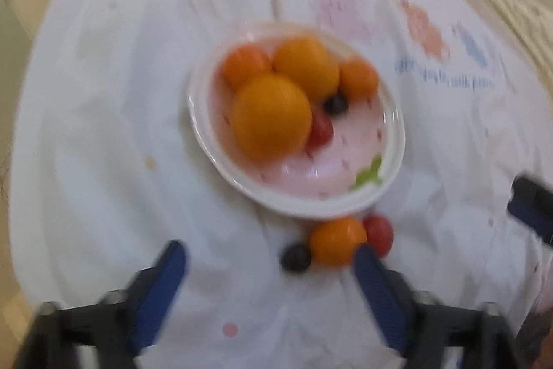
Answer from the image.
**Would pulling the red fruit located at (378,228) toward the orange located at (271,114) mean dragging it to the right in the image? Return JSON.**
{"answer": "no"}

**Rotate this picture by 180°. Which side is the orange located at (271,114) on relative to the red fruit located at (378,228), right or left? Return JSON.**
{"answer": "right"}

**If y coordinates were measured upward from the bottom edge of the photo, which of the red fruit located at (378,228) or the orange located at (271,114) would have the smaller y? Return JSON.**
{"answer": "the red fruit"}

